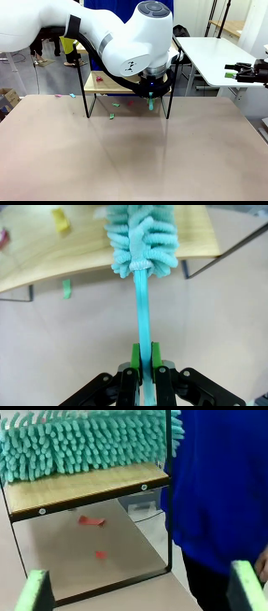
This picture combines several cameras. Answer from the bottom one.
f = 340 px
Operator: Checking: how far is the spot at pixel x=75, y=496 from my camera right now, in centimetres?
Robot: roughly 39.3 cm
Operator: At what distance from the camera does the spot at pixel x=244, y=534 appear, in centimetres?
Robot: roughly 53.6 cm
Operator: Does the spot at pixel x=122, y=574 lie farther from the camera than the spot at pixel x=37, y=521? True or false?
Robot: false
